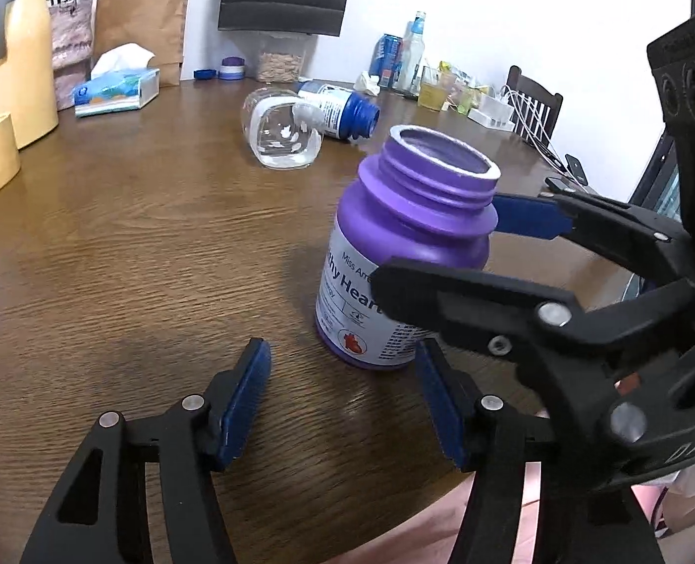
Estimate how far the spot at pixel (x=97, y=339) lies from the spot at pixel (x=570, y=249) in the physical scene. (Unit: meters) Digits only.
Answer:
0.437
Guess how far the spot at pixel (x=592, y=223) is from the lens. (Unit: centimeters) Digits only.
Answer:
9.8
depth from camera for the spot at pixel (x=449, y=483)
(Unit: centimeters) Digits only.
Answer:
10.9
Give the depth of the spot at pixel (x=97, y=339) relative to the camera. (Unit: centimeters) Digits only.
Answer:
11.3
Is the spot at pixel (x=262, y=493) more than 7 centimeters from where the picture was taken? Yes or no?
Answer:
Yes
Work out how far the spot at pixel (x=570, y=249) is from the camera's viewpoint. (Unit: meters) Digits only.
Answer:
0.295
